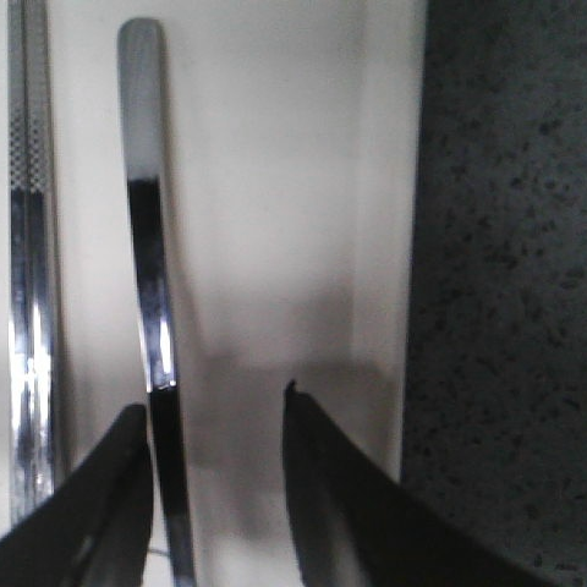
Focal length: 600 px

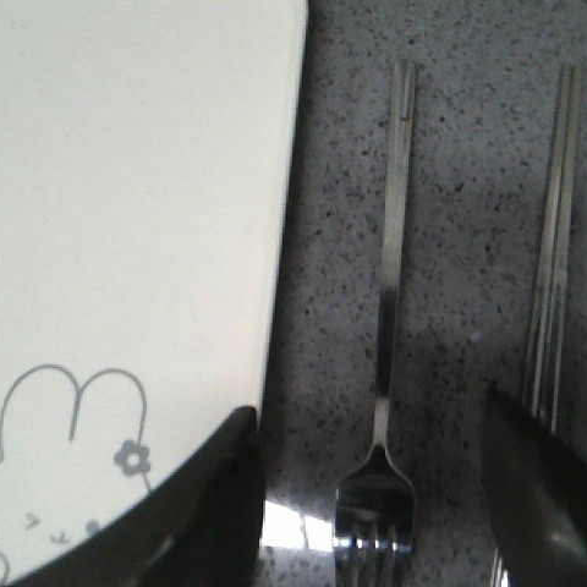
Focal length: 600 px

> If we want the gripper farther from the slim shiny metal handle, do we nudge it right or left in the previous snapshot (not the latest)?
Right
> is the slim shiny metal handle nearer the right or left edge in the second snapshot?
Right
